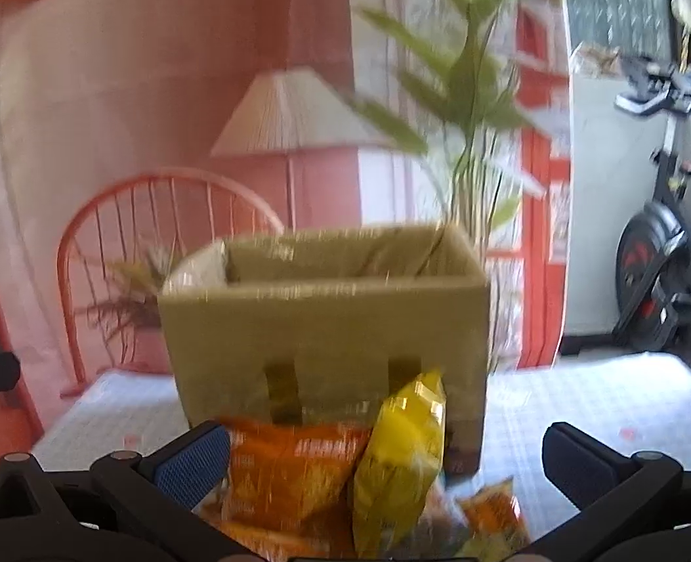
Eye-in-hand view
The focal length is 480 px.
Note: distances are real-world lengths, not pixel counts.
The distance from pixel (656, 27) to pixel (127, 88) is 80.7 inches.
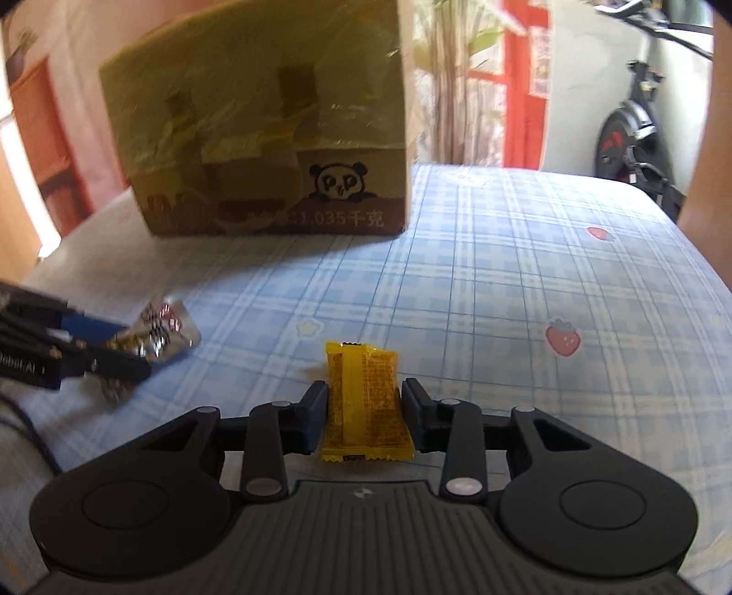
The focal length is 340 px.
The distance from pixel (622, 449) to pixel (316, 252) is 10.3 inches.
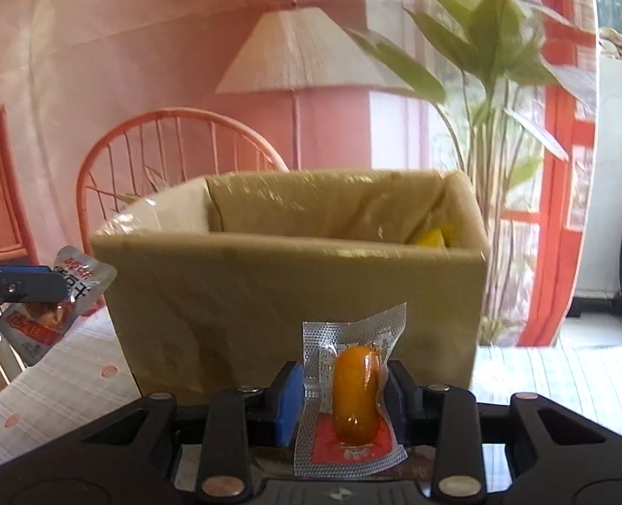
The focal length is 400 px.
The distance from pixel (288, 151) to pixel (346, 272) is 15.6 inches.
